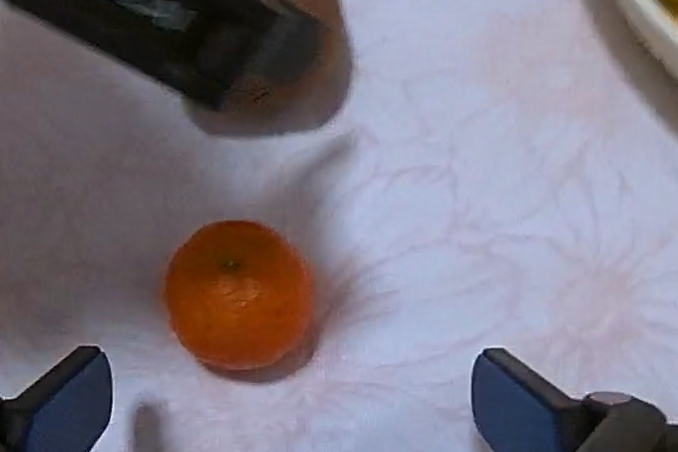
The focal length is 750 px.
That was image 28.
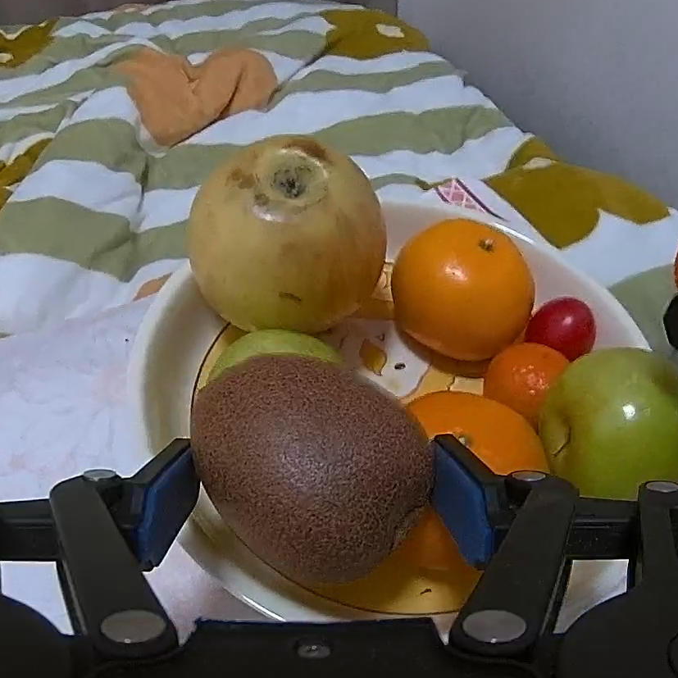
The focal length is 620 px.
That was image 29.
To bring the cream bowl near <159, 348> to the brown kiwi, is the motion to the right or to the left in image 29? Right.
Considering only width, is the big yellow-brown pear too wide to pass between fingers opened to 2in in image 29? Yes.
